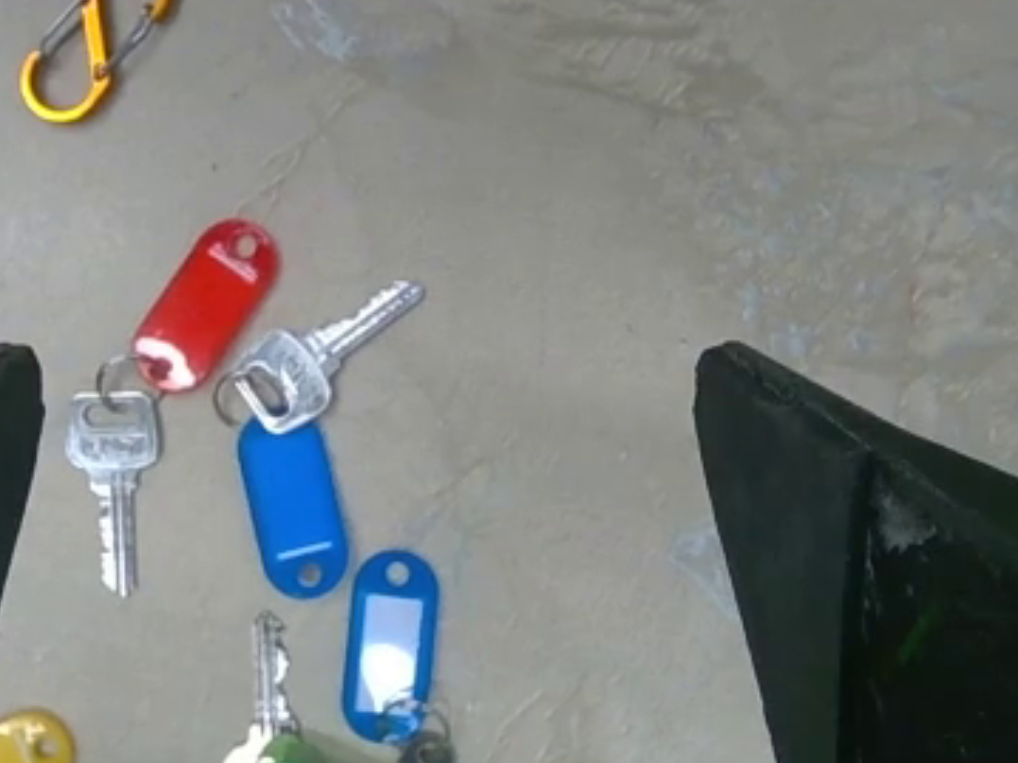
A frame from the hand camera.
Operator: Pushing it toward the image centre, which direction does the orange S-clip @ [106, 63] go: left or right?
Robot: right
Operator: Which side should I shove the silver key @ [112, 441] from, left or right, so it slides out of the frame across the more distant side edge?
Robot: left
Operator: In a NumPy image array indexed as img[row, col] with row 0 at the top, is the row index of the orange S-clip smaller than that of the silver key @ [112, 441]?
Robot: yes
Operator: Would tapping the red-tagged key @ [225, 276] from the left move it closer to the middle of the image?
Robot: yes
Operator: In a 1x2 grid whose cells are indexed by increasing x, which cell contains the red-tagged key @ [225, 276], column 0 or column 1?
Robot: column 0
